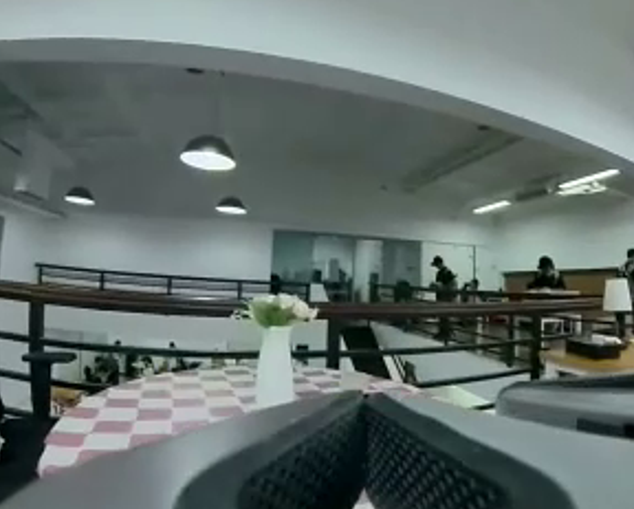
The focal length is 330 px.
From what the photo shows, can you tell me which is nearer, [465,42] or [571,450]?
[571,450]

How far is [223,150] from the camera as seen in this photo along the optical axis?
2.993m

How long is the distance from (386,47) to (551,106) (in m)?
1.290

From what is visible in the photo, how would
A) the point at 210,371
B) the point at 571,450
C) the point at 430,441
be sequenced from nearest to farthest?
the point at 571,450
the point at 430,441
the point at 210,371

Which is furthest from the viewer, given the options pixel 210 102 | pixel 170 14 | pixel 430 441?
pixel 210 102

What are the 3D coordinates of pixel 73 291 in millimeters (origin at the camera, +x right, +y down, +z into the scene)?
(-1058, 173, 1305)

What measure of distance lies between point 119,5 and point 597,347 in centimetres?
284.4

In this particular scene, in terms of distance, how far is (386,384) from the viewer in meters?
1.077

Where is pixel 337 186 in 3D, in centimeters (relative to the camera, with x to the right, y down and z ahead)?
(35.1, -118.6, 566.0)

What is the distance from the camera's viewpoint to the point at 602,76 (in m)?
2.031

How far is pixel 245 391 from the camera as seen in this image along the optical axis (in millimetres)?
962

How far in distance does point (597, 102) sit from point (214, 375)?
3213 millimetres

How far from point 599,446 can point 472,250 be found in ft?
20.696

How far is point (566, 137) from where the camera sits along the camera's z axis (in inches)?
74.68

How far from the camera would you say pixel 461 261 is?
18.642 feet

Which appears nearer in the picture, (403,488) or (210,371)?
(403,488)

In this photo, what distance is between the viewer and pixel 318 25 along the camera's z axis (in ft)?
4.998

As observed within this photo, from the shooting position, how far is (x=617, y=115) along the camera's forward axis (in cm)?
203.6

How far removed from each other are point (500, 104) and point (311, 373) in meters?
1.859

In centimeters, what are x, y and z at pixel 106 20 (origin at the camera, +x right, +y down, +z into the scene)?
(-107.5, -112.2, 130.2)

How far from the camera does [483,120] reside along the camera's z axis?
1857 millimetres

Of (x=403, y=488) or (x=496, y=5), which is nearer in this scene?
(x=403, y=488)

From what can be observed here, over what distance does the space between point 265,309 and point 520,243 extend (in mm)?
6094
